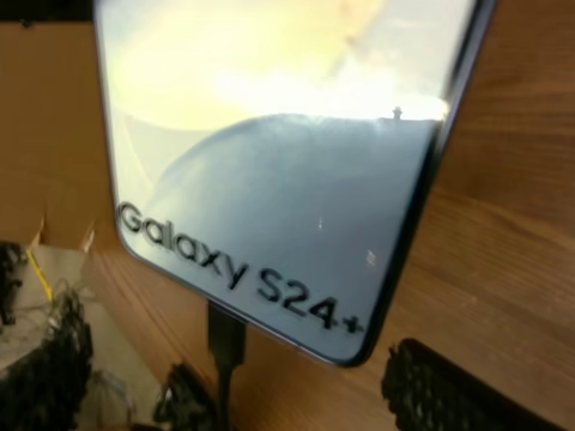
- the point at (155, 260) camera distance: 10 cm
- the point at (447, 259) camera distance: 39 cm
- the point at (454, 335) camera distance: 37 cm
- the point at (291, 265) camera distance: 8 cm
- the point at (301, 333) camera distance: 8 cm
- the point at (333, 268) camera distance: 7 cm
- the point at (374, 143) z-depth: 6 cm
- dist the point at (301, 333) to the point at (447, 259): 34 cm
